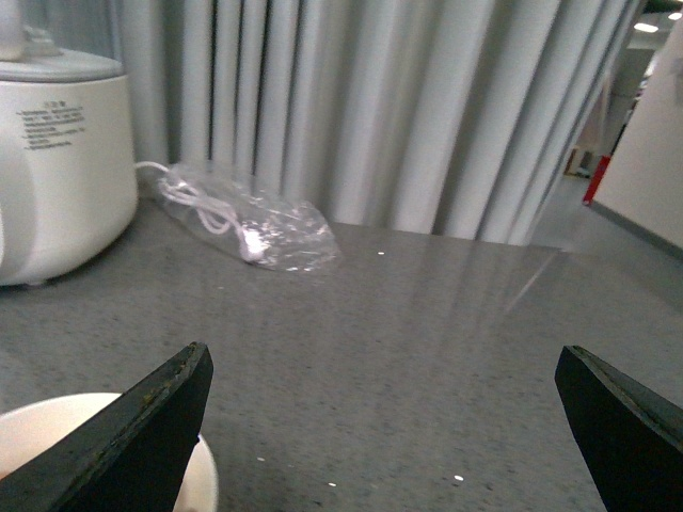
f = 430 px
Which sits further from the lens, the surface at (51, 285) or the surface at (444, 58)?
The surface at (444, 58) is farther.

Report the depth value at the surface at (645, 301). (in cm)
Maybe 56.5 cm.

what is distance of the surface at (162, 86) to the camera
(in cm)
51.4 cm.

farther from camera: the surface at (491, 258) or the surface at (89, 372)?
The surface at (491, 258), by depth.

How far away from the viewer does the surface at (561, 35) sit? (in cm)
51.1 cm, roughly.

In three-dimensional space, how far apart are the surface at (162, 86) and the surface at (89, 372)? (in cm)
Around 37.2 cm.

